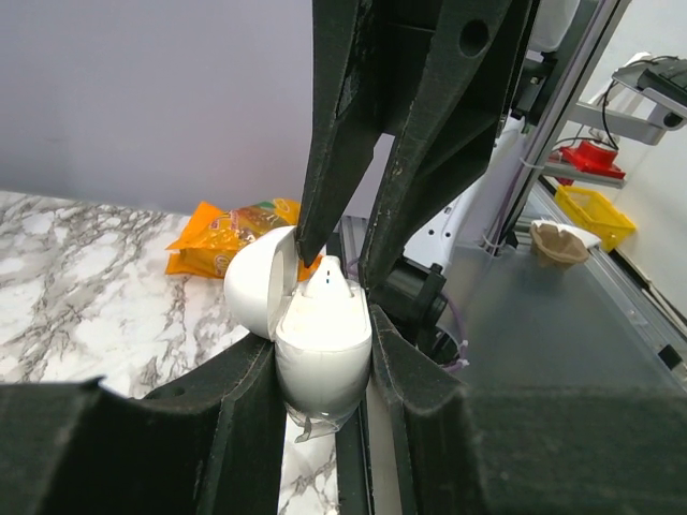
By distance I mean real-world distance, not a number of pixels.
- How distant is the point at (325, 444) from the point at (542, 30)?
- 18.3 inches
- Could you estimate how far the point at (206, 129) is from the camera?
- 26.3 inches
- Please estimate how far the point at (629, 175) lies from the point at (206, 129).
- 118.8 inches
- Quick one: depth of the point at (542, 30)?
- 15.5 inches
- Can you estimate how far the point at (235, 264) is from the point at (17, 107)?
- 29.2 inches
